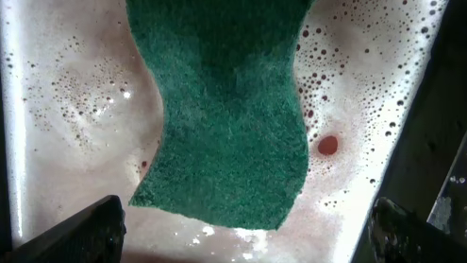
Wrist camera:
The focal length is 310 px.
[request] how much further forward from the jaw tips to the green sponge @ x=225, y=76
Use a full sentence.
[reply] Along the tool axis, the green sponge @ x=225, y=76 sits beyond the tool tip by 0.030 m.
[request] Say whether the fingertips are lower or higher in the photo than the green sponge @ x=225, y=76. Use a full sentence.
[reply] In the photo, the fingertips appear lower than the green sponge @ x=225, y=76.
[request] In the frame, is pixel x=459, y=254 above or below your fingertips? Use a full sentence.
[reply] Pixel x=459, y=254 appears below the fingertips in the frame.
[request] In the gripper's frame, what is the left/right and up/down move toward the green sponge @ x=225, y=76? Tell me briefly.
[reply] Go 0.007 m to the left and 0.034 m up.
